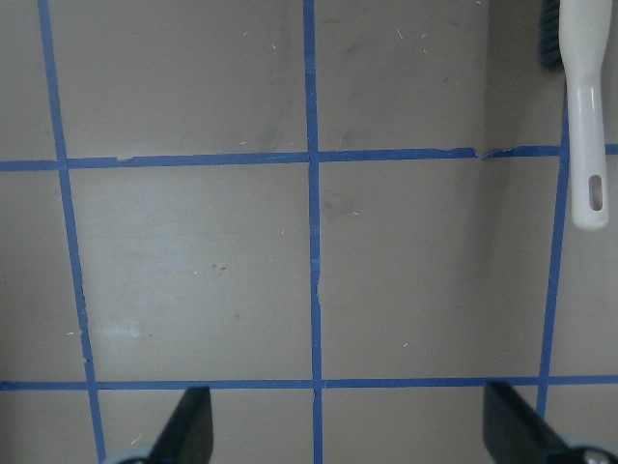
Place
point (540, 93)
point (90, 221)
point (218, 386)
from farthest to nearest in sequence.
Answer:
1. point (218, 386)
2. point (90, 221)
3. point (540, 93)

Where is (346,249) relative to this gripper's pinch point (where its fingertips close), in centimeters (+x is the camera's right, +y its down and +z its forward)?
(2.4, -4.1, 28.7)

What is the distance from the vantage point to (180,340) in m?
0.47

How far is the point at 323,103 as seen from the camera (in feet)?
1.37

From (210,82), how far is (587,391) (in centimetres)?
49.9

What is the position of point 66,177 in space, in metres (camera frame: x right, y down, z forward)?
(-0.240, -0.055, 0.440)

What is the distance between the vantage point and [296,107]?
1.377 ft

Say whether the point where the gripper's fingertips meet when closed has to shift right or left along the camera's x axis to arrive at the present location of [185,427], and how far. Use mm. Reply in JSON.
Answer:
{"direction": "left", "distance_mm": 45}

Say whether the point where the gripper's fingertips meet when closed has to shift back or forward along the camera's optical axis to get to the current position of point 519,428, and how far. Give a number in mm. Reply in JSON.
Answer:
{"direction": "back", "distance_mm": 40}

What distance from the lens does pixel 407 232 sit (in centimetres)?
44.2

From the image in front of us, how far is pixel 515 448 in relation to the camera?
0.12 meters

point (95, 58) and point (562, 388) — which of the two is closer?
point (95, 58)

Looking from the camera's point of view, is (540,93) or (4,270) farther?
(4,270)

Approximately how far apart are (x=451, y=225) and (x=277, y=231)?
17.1 cm

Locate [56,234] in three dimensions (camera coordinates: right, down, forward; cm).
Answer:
(-25.7, 0.1, 45.3)

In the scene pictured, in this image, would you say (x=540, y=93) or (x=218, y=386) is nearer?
(x=540, y=93)

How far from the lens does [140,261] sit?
45.7 cm

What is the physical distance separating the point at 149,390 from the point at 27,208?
228 mm

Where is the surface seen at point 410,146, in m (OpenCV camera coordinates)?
(0.095, -0.082, 0.424)

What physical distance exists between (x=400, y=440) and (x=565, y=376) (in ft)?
0.62

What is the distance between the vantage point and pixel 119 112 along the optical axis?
0.43m

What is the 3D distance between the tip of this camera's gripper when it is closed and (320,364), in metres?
0.33

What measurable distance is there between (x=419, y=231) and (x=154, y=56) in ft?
0.98

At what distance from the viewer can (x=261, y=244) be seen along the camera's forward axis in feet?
1.47

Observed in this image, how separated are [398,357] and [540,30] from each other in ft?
1.11

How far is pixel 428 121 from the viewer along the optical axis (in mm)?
419

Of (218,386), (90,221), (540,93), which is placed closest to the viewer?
(540,93)
